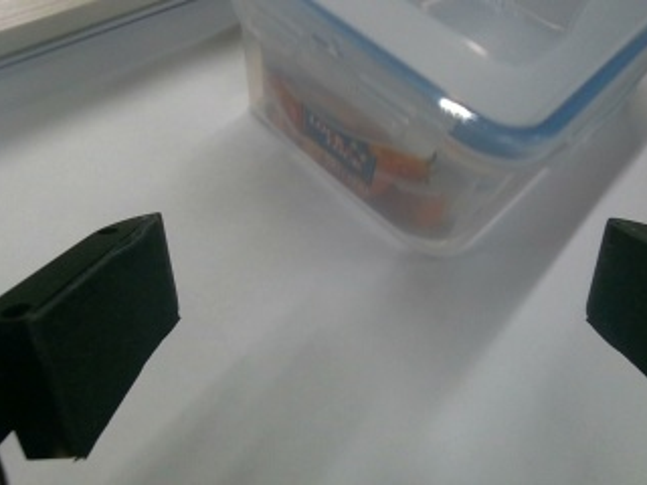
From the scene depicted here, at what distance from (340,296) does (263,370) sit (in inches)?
1.37

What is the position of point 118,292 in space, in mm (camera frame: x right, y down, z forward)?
(-34, 8, 75)

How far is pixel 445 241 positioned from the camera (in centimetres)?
16.3

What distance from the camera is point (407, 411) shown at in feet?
0.42

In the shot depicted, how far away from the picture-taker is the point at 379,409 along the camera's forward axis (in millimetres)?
129

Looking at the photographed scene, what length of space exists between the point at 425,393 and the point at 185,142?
0.430 ft

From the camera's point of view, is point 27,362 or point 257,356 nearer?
point 27,362

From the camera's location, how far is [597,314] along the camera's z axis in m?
0.09

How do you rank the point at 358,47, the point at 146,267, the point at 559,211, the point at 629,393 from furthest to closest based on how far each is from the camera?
1. the point at 559,211
2. the point at 629,393
3. the point at 358,47
4. the point at 146,267

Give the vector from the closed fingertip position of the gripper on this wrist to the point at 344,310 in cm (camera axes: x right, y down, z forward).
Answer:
(-1.0, 2.0, 3.5)

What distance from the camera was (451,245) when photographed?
16.3 cm

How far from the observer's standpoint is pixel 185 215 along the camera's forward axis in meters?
0.16

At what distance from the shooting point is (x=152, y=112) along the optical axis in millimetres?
187

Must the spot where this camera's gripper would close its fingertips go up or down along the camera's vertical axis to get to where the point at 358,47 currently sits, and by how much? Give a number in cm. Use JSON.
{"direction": "up", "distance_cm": 5.4}

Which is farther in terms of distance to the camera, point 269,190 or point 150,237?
point 269,190

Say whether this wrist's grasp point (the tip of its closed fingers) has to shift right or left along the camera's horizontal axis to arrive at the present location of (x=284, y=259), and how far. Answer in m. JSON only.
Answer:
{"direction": "left", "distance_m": 0.031}

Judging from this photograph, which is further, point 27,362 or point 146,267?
point 146,267

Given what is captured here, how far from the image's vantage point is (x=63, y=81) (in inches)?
7.55

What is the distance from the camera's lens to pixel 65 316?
6.3 cm

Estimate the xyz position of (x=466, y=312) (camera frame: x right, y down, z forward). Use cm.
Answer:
(4.9, 2.4, 14.9)

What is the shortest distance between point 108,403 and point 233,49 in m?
0.18

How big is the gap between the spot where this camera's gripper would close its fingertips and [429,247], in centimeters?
5.6

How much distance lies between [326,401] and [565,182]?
14.0 centimetres

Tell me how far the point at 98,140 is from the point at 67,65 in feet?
0.16

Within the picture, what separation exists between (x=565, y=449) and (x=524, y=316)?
0.142 feet

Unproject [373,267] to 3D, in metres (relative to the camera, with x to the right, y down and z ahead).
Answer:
(0.018, 0.009, 0.155)

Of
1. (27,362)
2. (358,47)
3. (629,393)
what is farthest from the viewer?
(629,393)
